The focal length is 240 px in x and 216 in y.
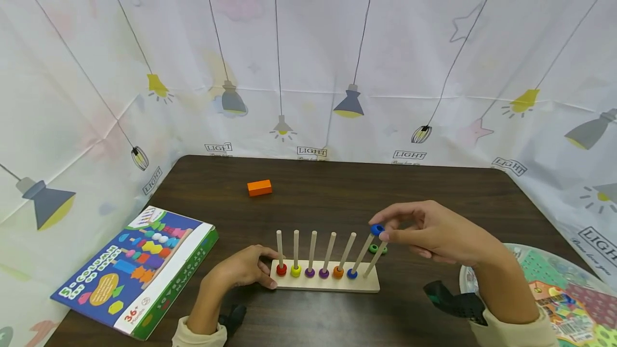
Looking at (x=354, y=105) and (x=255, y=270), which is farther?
(x=354, y=105)

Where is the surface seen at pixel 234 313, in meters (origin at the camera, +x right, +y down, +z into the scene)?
(-0.113, 0.265, 0.407)

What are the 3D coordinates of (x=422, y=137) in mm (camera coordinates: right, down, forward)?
(327, -109, 637)

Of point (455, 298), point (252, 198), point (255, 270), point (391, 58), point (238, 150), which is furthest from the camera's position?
point (238, 150)

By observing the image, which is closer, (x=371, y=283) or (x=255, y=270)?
(x=255, y=270)

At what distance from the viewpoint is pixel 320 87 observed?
21.95 inches

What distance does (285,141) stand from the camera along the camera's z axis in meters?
0.708

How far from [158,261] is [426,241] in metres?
0.458

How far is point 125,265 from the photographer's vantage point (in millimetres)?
441

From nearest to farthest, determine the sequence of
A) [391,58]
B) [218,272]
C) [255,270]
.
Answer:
[218,272]
[255,270]
[391,58]

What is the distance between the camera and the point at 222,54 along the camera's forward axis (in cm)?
53.3

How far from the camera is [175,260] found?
444 mm

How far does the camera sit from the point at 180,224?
0.508m

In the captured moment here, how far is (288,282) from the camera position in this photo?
0.452 meters

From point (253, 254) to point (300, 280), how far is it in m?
0.113

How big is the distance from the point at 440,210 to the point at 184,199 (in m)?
0.586

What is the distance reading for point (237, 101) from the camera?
2.034 ft

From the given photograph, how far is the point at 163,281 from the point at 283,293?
0.215 metres

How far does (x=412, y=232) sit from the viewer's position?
0.289 m

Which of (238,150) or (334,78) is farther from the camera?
(238,150)

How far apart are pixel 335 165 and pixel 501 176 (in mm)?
497

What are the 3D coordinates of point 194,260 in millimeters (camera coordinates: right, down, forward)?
(-211, 191, 475)

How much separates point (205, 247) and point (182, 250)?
0.050m
